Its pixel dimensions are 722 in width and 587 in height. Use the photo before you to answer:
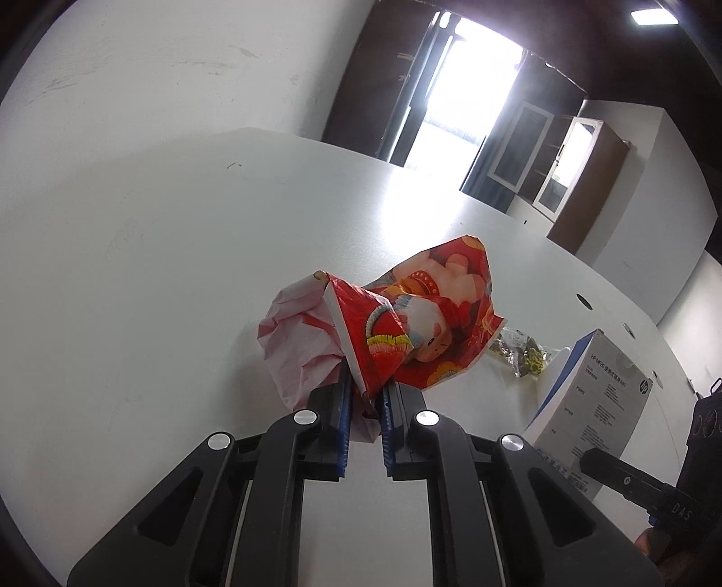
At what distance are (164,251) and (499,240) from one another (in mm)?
622

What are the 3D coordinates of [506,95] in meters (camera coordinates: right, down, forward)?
(1.522, -2.189, 2.090)

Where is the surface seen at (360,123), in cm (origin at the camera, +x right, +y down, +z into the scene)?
(-2.6, -134.5, 181.5)

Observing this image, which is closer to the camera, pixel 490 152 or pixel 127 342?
pixel 127 342

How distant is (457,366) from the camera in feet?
0.53

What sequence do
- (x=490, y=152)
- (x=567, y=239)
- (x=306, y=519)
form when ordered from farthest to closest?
(x=490, y=152), (x=567, y=239), (x=306, y=519)

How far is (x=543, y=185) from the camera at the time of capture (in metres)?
2.04

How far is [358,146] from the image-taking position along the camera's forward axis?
193.4 centimetres

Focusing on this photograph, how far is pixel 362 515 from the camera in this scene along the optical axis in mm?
113

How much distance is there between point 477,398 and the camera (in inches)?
7.93

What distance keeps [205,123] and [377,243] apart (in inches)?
27.30

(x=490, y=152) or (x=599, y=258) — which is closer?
(x=599, y=258)

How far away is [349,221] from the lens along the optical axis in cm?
36.6

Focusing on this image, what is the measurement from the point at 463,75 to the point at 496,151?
0.98m

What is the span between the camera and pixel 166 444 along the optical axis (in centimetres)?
10.4

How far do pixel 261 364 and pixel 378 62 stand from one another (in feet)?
7.29

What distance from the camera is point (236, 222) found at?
0.28 metres
